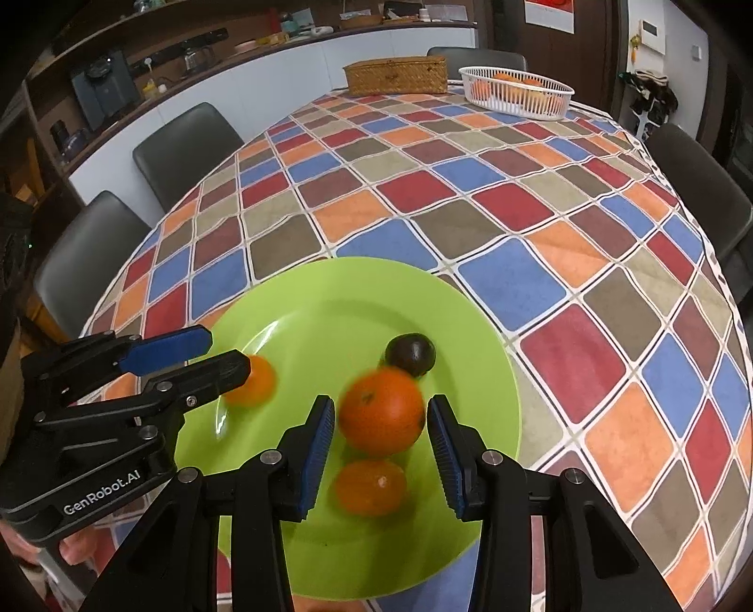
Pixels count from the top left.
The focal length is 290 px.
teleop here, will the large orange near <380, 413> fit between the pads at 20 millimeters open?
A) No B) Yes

A) No

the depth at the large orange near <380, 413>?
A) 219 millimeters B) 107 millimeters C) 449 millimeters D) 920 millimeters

B) 107 millimeters

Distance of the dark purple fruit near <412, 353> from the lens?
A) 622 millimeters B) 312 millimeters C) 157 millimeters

C) 157 millimeters

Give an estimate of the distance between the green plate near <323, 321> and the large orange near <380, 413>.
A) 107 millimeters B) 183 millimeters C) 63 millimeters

A) 107 millimeters

